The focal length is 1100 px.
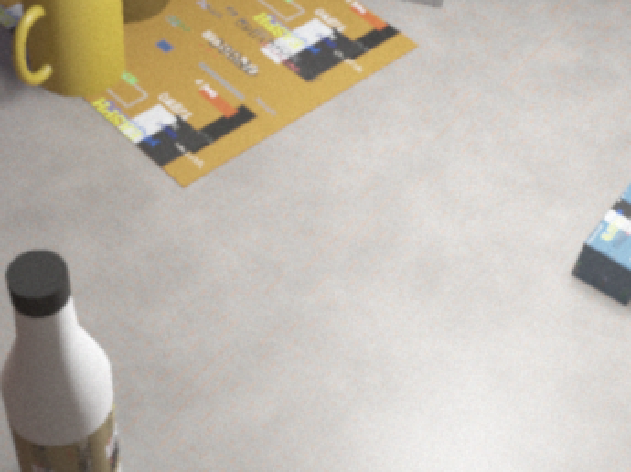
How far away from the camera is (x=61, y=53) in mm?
909

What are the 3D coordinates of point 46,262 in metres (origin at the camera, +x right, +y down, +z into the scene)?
(-0.133, 0.013, 0.543)

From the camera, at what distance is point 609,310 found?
2.780 ft

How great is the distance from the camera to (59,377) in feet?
1.892

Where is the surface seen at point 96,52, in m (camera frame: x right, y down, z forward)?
(-0.183, -0.153, 0.916)

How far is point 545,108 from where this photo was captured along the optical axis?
3.242ft

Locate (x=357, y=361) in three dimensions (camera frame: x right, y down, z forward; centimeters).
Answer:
(3.0, 9.0, 79.8)

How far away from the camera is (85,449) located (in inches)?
24.46

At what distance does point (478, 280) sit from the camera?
85.5 cm

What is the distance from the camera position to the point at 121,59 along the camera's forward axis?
955 mm

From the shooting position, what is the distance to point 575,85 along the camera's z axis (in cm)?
101.2

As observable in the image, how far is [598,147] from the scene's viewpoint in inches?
37.87
